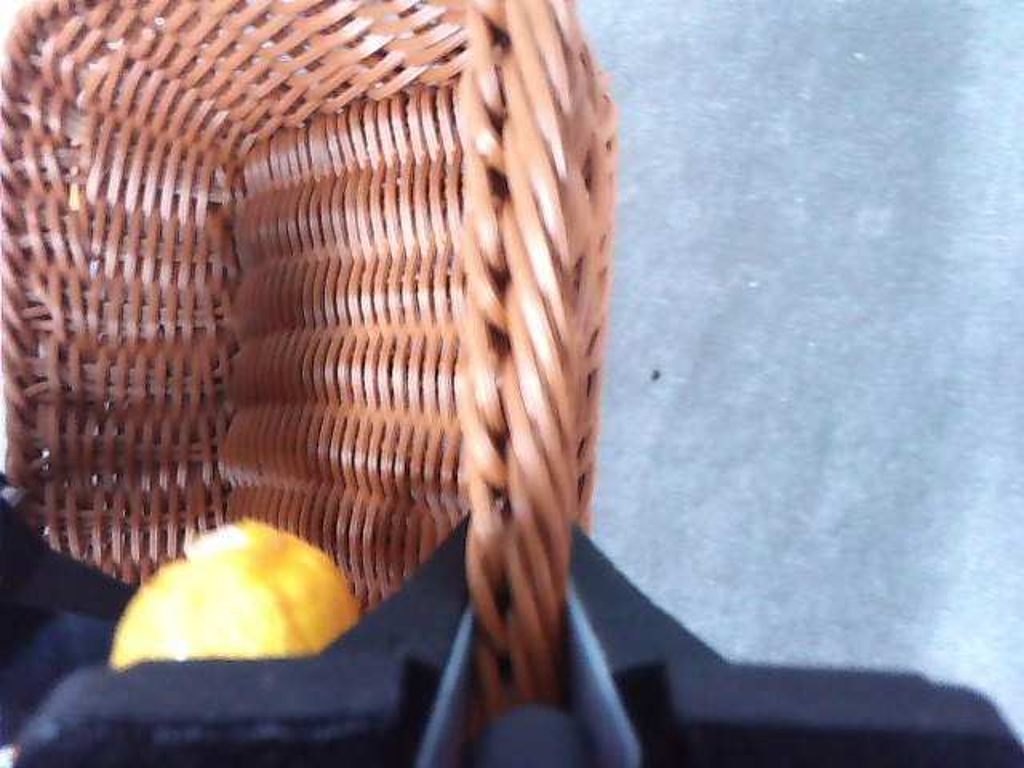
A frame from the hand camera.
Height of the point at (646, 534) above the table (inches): 0.0
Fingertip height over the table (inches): 4.7
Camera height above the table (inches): 9.6
